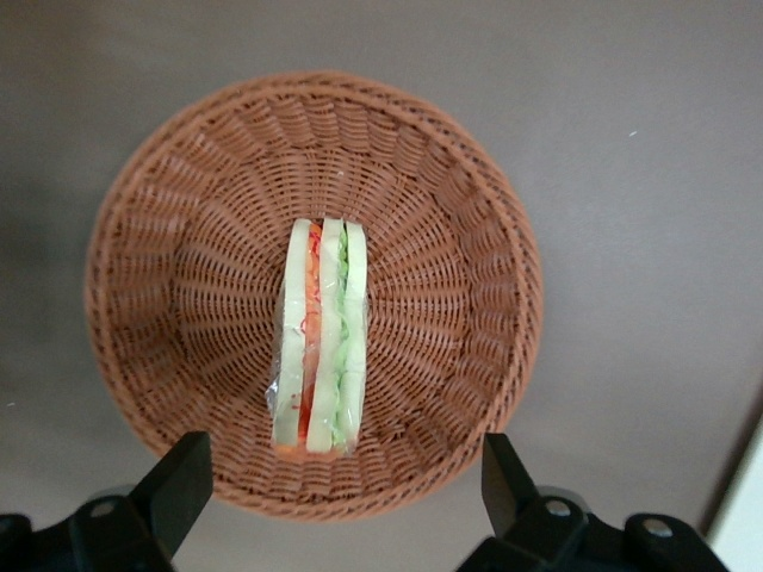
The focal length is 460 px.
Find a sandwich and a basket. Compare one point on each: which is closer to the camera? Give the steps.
Sandwich: pixel (318, 340), depth ≈ 25.6 cm
Basket: pixel (156, 287), depth ≈ 32.5 cm
Compare the depths: 25.6 < 32.5
Closer to the camera: sandwich
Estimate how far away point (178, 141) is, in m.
0.280
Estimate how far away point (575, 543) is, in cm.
9.4
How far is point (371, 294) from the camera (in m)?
0.330
